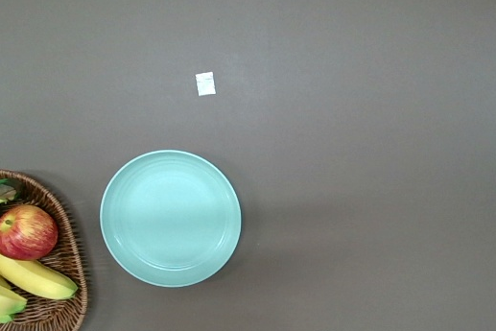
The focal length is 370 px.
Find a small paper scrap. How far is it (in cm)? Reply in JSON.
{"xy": [204, 80], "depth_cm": 51.6}
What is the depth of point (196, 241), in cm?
55.1
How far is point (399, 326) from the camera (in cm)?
58.3
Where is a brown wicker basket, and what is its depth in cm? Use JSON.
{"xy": [49, 322], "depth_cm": 55.7}
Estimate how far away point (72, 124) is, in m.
0.524
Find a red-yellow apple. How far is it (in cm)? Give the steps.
Pixel: (25, 233)
Opposite edges: (24, 204), (24, 259)
Span in the image = 259 - 204 = 55 px
Physical span ≈ 7.1 cm
Distance = focal length · physical span / span in the image = 370 · 7.1 / 55 = 47.8 cm
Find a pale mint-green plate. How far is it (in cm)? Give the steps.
Pixel: (170, 216)
Opposite edges: (100, 218), (240, 218)
Span in the image = 240 - 100 = 140 px
Physical span ≈ 19.8 cm
Distance = focal length · physical span / span in the image = 370 · 19.8 / 140 = 52.3 cm
